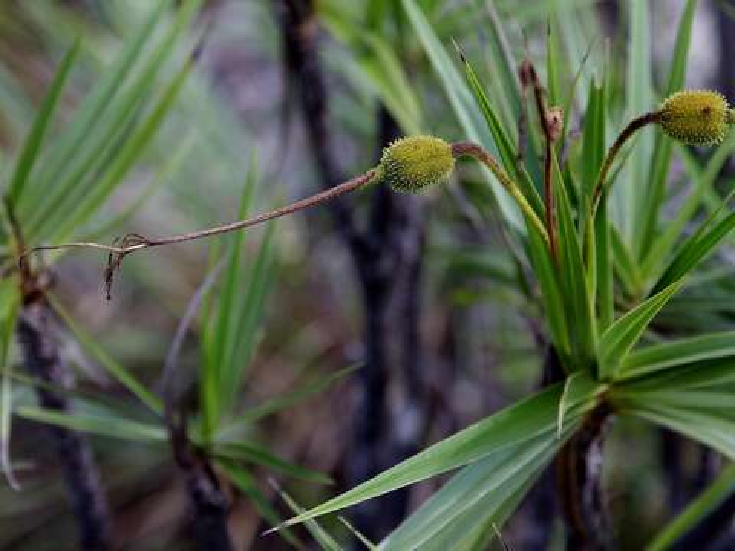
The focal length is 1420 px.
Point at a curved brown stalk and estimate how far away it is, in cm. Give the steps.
Location: (202, 233)
Edges: (22, 270), (377, 175)
Size in pixels = √((377 − 22)² + (270 − 175)²) = 367 px
Real size ≈ 9.9 cm
Distance = focal length × real size / size in pixels = 1420 × 9.9 / 367 = 38.3 cm
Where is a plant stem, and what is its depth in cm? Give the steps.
Location: (547, 153)
Edges: (532, 63), (556, 260)
Size in pixels = √((556 − 532)² + (260 − 63)²) = 198 px
Real size ≈ 5.7 cm
Distance = focal length × real size / size in pixels = 1420 × 5.7 / 198 = 40.9 cm
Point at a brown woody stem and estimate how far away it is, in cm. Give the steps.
Location: (613, 155)
Edges: (590, 219), (645, 114)
Size in pixels = √((645 − 590)² + (219 − 114)²) = 119 px
Real size ≈ 3.3 cm
Distance = focal length × real size / size in pixels = 1420 × 3.3 / 119 = 39.4 cm
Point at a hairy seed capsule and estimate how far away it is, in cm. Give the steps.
Location: (417, 163)
Edges: (380, 169), (452, 156)
Size in pixels = √((452 − 380)² + (169 − 156)²) = 73 px
Real size ≈ 1.9 cm
Distance = focal length × real size / size in pixels = 1420 × 1.9 / 73 = 37.0 cm
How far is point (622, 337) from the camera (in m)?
0.416
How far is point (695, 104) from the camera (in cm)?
37.0
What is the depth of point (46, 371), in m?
0.550
